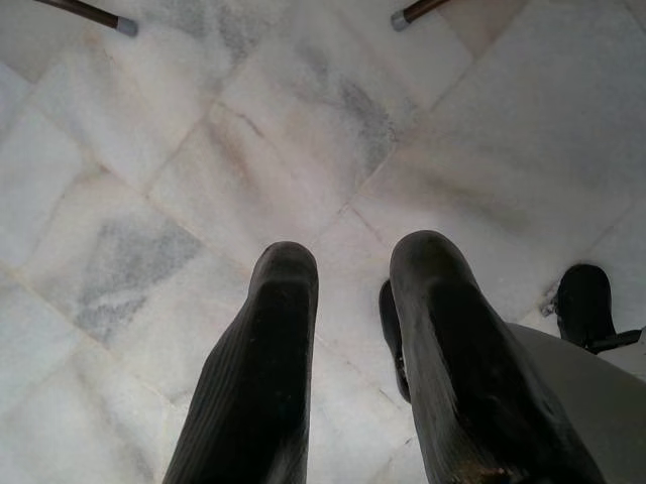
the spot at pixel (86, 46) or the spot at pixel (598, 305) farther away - the spot at pixel (86, 46)
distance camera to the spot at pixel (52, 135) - 68.1 centimetres
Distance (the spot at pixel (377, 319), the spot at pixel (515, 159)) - 32.1 centimetres
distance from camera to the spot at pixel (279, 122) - 64.4 centimetres
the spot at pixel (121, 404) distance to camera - 68.0 centimetres
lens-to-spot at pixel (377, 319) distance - 63.9 centimetres
